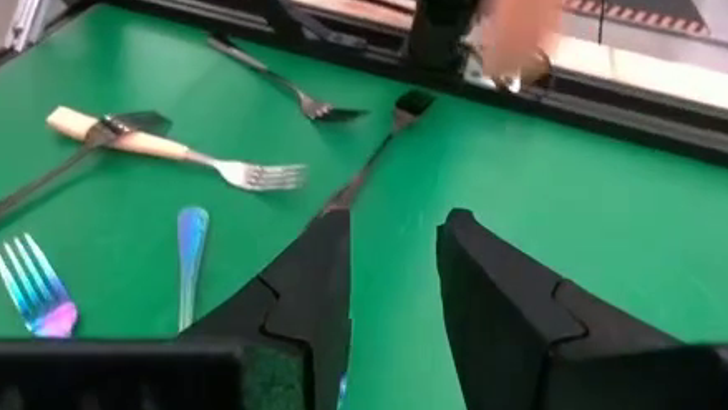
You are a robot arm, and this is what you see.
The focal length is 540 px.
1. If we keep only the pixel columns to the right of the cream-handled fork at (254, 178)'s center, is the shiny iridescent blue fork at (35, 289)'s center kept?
No
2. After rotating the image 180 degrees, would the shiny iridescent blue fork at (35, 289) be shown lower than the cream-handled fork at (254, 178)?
No
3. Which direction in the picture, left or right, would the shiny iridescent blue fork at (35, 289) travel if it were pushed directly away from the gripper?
Left
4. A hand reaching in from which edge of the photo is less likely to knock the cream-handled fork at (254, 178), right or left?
Right
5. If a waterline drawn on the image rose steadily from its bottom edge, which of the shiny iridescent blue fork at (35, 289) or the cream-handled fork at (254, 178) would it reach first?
The shiny iridescent blue fork
